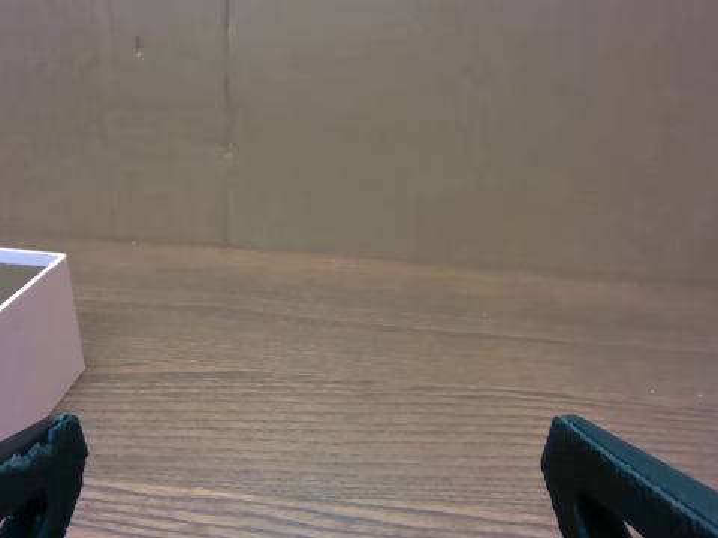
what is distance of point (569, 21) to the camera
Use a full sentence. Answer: The distance between the lens and point (569, 21) is 53.5 cm.
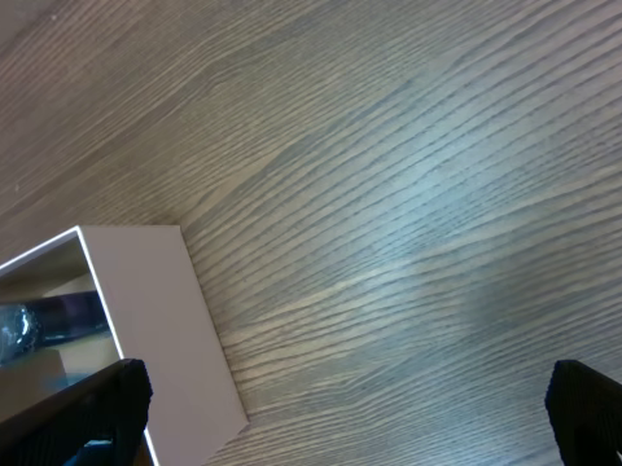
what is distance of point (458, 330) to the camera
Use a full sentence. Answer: The distance between the lens and point (458, 330) is 30.2 cm.
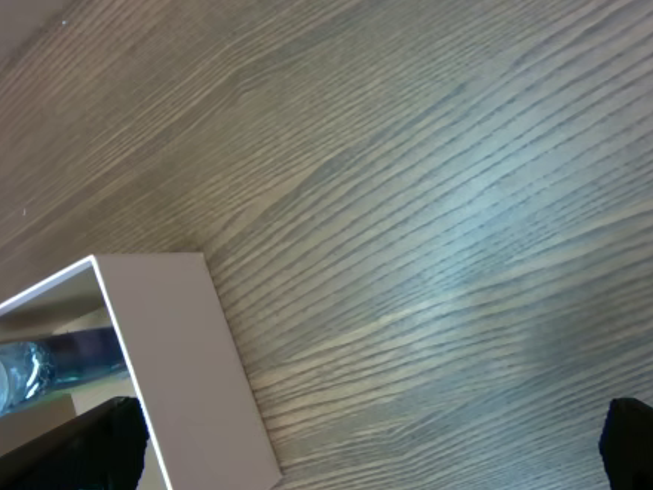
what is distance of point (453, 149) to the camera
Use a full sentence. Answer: The distance between the lens and point (453, 149) is 31.7 cm.
